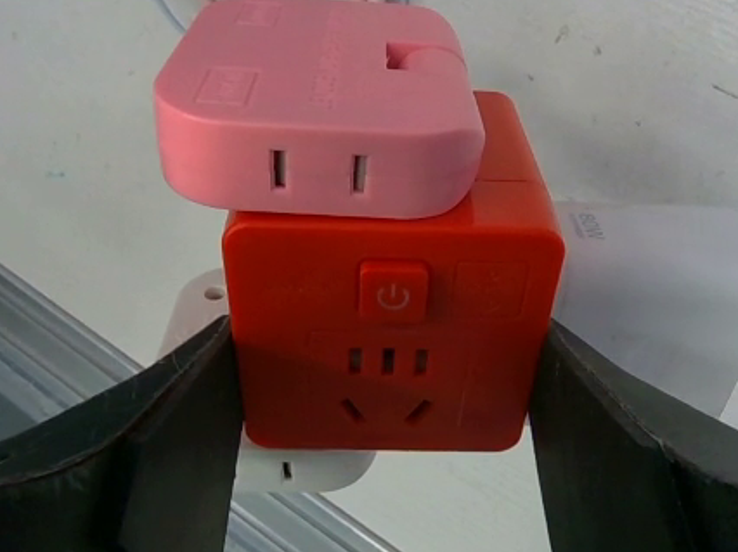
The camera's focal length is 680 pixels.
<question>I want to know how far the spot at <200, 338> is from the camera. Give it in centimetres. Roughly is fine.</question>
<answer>The depth is 13cm.</answer>
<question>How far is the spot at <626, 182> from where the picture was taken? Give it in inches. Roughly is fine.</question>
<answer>I'd estimate 10in.</answer>
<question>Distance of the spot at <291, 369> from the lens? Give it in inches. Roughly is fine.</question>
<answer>The camera is 5in from the spot at <291, 369>.</answer>
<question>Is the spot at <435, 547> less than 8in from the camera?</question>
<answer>No.</answer>
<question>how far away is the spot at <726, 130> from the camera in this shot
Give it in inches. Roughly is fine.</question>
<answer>Close to 9in.</answer>
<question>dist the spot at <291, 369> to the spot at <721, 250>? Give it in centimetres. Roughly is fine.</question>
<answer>About 10cm.</answer>
